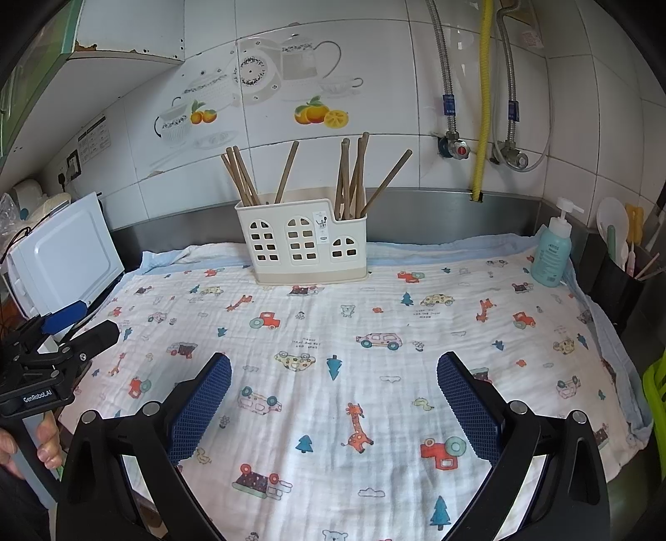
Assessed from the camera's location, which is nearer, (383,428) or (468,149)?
(383,428)

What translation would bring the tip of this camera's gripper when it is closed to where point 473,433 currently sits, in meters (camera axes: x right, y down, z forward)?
(0.049, 0.016, -0.061)

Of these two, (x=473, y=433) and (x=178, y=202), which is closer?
(x=473, y=433)

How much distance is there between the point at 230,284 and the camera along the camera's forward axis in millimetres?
439

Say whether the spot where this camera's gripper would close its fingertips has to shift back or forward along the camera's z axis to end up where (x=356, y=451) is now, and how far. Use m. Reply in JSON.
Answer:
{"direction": "forward", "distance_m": 0.067}

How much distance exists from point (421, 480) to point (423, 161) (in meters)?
0.498

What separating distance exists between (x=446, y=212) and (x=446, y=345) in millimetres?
294

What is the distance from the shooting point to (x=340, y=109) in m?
0.391

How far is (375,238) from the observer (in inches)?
20.01

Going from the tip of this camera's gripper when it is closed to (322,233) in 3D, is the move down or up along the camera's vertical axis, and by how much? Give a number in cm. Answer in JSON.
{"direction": "up", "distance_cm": 10.8}

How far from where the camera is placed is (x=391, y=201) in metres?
0.463

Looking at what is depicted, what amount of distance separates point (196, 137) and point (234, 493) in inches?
23.43

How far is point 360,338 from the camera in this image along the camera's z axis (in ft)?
1.024

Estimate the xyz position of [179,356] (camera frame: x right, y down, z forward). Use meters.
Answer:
(-0.213, 0.103, 0.303)

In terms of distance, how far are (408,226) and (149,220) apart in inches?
24.70

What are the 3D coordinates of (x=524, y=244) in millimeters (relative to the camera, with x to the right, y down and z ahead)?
(417, -85, 436)

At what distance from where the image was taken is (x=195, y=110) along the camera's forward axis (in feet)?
1.265

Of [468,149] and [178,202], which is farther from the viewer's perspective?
[178,202]

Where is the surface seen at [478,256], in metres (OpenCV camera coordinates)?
(0.285, -0.052, 0.442)

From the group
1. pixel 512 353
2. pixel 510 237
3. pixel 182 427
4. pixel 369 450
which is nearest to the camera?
pixel 182 427

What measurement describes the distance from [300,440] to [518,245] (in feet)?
1.780

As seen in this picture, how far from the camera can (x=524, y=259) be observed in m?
0.422

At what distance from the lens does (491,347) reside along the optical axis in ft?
0.882

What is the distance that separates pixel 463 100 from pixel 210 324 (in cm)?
60.0

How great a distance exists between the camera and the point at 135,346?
1.041 ft

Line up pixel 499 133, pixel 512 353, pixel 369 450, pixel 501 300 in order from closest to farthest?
pixel 369 450 < pixel 512 353 < pixel 501 300 < pixel 499 133

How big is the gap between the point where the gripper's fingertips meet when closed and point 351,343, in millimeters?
183
